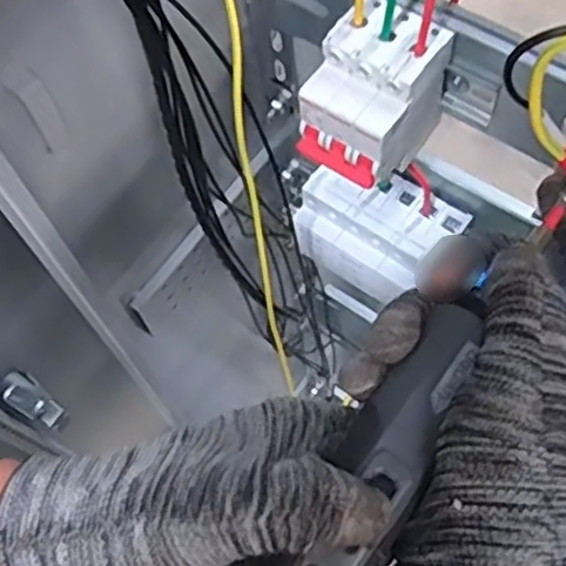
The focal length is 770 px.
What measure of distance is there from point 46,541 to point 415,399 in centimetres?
12.4

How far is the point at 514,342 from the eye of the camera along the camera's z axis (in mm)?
237

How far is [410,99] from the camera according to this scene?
15.33 inches

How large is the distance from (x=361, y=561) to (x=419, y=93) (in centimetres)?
24.6

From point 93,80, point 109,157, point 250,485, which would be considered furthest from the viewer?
point 109,157

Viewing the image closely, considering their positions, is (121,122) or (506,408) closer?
(506,408)

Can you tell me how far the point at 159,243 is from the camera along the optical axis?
0.589 metres

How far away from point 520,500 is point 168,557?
10.3cm

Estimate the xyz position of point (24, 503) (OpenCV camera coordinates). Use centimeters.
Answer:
(-8.3, 7.0, 24.8)

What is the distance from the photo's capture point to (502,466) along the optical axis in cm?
22.4

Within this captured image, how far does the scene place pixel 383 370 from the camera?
266mm

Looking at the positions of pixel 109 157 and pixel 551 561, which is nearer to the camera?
pixel 551 561

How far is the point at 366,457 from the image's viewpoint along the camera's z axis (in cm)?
24.7

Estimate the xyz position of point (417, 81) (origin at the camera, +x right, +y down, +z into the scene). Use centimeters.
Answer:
(6.7, -10.1, 38.3)

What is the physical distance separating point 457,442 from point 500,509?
0.076ft

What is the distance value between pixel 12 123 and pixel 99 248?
5.66 inches

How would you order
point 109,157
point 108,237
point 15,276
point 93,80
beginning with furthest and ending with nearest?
point 15,276
point 108,237
point 109,157
point 93,80

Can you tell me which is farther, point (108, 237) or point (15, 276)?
point (15, 276)

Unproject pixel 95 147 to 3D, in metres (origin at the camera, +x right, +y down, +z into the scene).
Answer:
(-0.111, -0.080, 0.455)

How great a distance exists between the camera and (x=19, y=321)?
65.0 cm

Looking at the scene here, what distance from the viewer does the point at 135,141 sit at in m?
0.487

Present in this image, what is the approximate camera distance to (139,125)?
47.8 cm

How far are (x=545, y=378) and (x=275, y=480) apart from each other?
86mm
